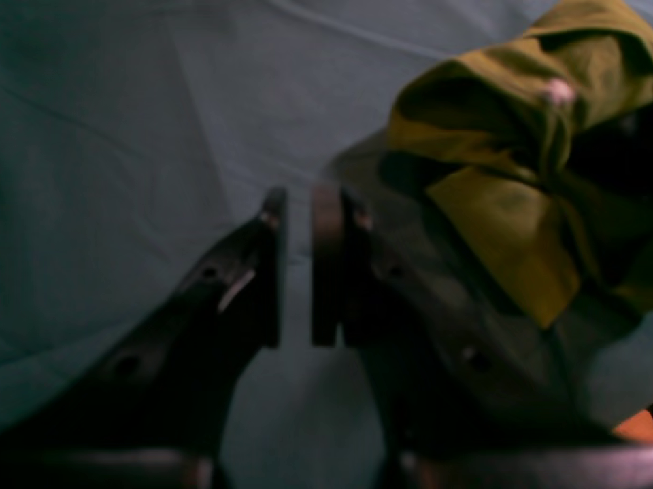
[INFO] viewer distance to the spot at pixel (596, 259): 24.8 cm
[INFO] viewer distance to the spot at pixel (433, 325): 6.8 cm
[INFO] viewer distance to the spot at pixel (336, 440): 21.3 cm
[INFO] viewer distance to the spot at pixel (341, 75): 29.0 cm
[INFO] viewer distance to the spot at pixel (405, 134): 25.1 cm
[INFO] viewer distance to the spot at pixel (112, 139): 25.6 cm
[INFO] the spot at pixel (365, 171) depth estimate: 26.7 cm
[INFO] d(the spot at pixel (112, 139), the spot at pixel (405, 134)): 20.5 cm
